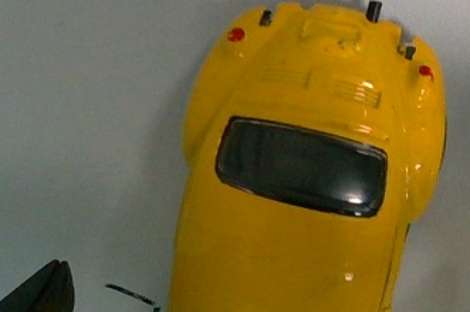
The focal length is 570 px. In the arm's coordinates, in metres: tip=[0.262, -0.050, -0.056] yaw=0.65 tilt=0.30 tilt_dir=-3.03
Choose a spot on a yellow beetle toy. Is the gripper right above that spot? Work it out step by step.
Yellow beetle toy: at (300, 251)
Going straight down, the gripper lands at: (290, 264)
Gap right in the picture ≈ 0.003 m
Gap up in the picture ≈ 0.010 m
Picture right, in the arm's axes = (cos(yaw), sin(yaw)) = (cos(0.65), sin(0.65)) = (0.796, 0.605)
Picture up, in the arm's axes = (-sin(yaw), cos(yaw)) = (-0.605, 0.796)
Move = gap right × picture right + gap up × picture up = 0.003 × (0.796, 0.605) + 0.010 × (-0.605, 0.796) = (-0.004, 0.010) m
Target = tip + move = (0.262, -0.050) + (-0.004, 0.010) = (0.258, -0.040) m
Length of the move = √((-0.004)² + 0.010²) = 0.011 m
Lined up (within 0.02 m)? 0.011 < 0.02, so yes
